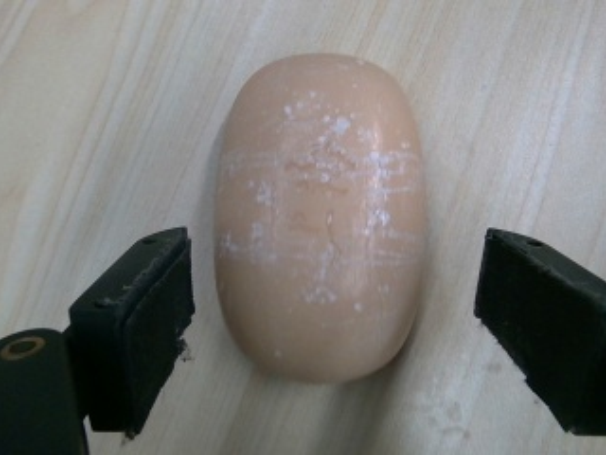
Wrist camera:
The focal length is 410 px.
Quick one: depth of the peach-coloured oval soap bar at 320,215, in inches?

4.1in.

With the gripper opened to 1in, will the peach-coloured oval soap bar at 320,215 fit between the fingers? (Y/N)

N.

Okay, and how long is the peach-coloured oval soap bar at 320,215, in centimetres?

8.9cm.

